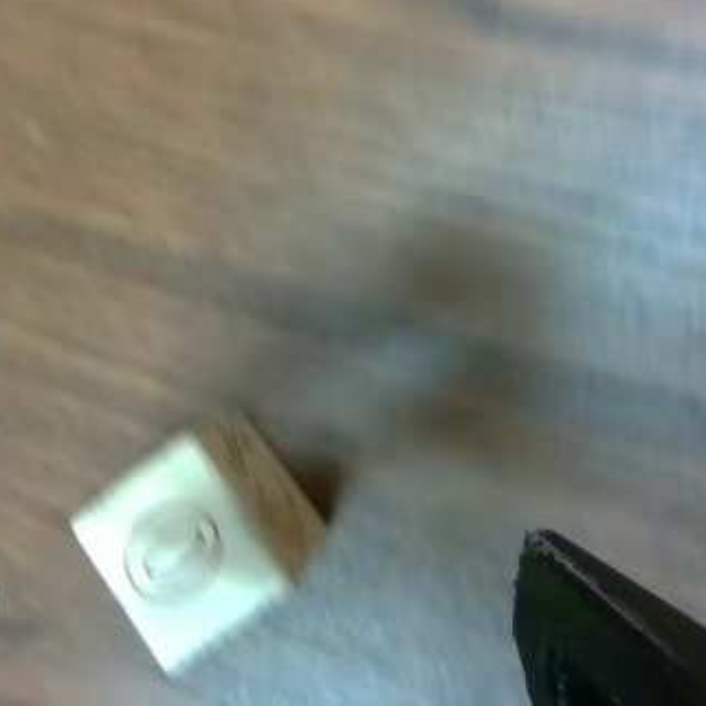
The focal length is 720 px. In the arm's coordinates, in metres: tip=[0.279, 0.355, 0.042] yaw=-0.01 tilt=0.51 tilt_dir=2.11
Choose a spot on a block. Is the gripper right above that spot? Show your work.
Block: pixel (199, 533)
Where the gripper would land: (320, 481)
Gap right in the picture ~ -0.015 m
Gap up in the picture ~ -0.003 m
Picture right, in the arm's axes = (cos(yaw), sin(yaw)) = (cos(-0.01), sin(-0.01)) = (1.000, -0.010)
Picture up, in the arm's axes = (-sin(yaw), cos(yaw)) = (0.010, 1.000)
Move = gap right * picture right + gap up * picture up = -0.015 * (1.000, -0.010) + (-0.003) * (0.010, 1.000) = (-0.015, -0.003) m
New position = tip + move = (0.279, 0.355) + (-0.015, -0.003) = (0.264, 0.352) m
Length of the move = sqrt((-0.015)**2 + (-0.003)**2) = 0.015 m
Lined up (within 0.02 m)? 0.015 < 0.02, so yes
